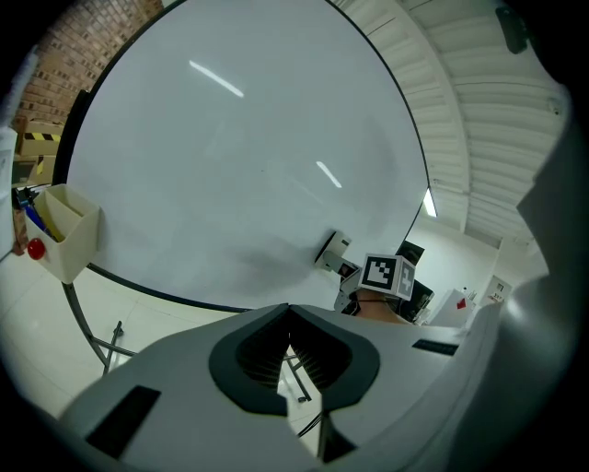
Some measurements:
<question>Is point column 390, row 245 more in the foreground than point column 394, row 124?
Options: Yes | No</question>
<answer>No</answer>
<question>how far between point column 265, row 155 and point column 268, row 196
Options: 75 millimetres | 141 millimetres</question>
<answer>75 millimetres</answer>
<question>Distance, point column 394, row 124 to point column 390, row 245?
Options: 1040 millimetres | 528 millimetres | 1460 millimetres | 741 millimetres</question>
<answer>528 millimetres</answer>
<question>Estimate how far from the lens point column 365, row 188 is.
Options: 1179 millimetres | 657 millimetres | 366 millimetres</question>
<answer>366 millimetres</answer>
